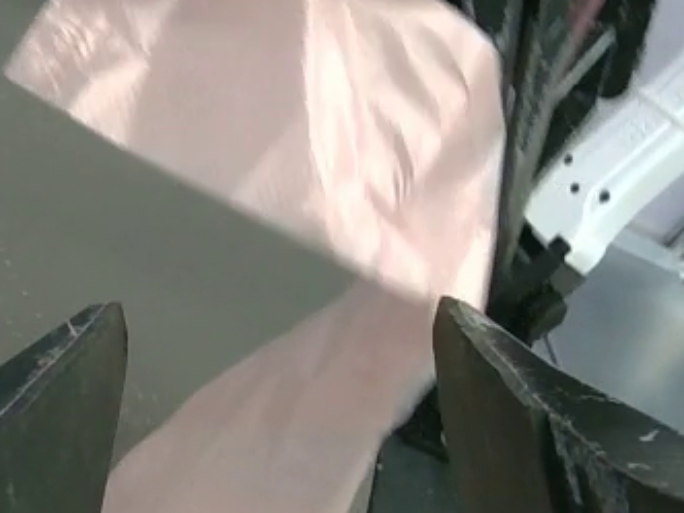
Prompt: Say which is more distant from the camera: the point at x=328, y=180 or the point at x=534, y=244.
Response: the point at x=534, y=244

Prompt: What's the z-distance of the point at x=5, y=423 from the camera?
Response: 8.8 cm

Prompt: I'm wondering how far the point at x=458, y=421 is from the point at x=134, y=225.
Response: 52.4 cm

Prompt: Tell me how far into the scene the point at x=674, y=89 sits, measured from the camera.
Response: 52.3 cm

